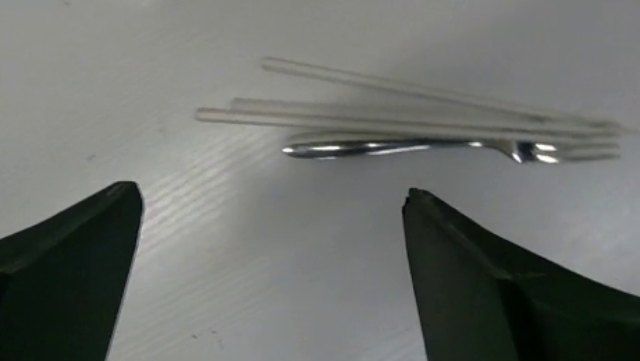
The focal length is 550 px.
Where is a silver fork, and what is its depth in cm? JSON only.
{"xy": [308, 145], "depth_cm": 32.9}
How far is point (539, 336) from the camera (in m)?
0.069
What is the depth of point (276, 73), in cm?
33.1
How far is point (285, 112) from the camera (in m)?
0.330
